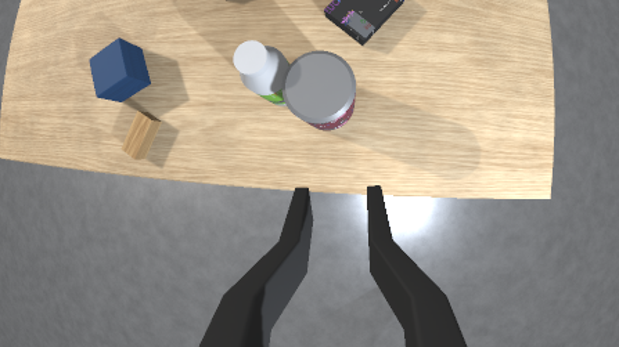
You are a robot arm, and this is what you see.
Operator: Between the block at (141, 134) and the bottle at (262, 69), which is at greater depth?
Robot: The block, I'd say.
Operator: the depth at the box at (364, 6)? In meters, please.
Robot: 0.362 meters or so.
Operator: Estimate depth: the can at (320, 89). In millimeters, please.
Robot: 280 millimeters or so.
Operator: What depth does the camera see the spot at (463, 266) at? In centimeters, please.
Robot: The camera is 109.3 centimeters from the spot at (463, 266).
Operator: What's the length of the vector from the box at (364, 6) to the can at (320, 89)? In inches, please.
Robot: 6.4 inches
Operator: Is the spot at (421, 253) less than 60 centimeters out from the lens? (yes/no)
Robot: No
